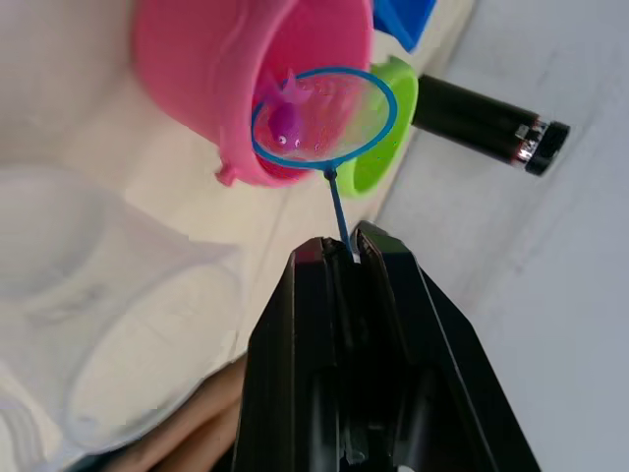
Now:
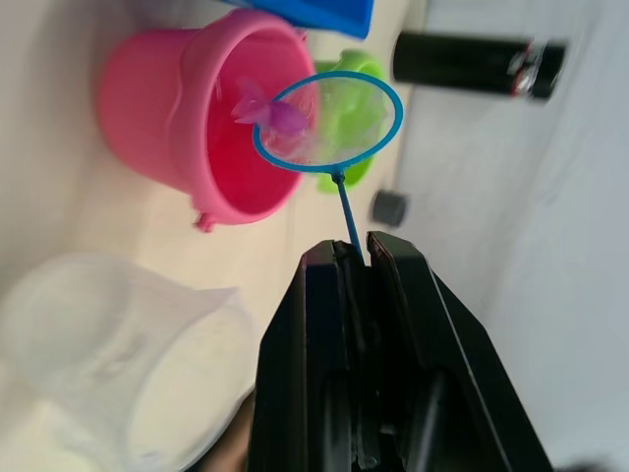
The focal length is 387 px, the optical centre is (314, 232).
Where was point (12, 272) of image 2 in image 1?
out of view
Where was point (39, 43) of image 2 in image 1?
out of view
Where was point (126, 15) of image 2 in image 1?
out of view
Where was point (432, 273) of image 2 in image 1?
on the gripper
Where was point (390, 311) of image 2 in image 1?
on the gripper
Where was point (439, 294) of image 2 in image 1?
on the gripper
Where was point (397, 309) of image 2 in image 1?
on the gripper
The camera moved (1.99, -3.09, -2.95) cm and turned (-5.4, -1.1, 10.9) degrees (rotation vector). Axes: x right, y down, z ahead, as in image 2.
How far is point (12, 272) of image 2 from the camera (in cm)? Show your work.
Same point in image 1: out of view, so can't triangulate
Estimated depth ≈ 18.6 cm
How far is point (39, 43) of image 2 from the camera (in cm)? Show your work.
Same point in image 1: out of view, so can't triangulate
Estimated depth ≈ 17.3 cm
